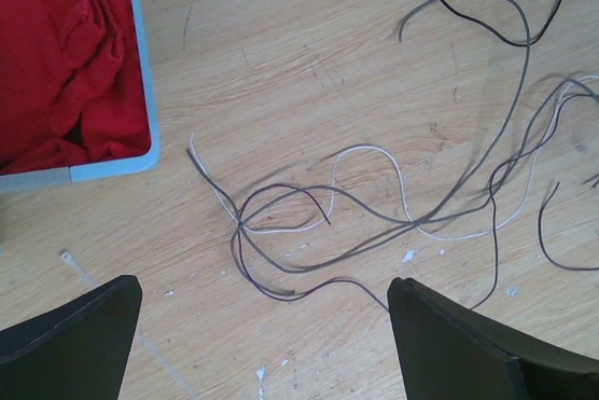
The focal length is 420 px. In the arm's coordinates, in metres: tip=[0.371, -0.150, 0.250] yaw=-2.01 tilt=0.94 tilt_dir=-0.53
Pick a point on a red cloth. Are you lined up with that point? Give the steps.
Red cloth: pixel (46, 68)
Where the gripper would land if lowered straight down: (218, 273)
Error right in the picture: about -0.140 m
Error up in the picture: about 0.165 m
Picture right, in the arm's axes = (cos(yaw), sin(yaw)) = (cos(-2.01), sin(-2.01)) = (-0.425, -0.905)
Picture up, in the arm's axes = (-sin(yaw), cos(yaw)) = (0.905, -0.425)
Move = error right * picture right + error up * picture up = -0.140 * (-0.425, -0.905) + 0.165 * (0.905, -0.425) = (0.209, 0.057) m
Goal = tip + move = (0.371, -0.150) + (0.209, 0.057) = (0.580, -0.093) m
Length of the move = sqrt(0.209^2 + 0.057^2) = 0.217 m
Lined up (within 0.02 m)? 0.217 >= 0.02, so no
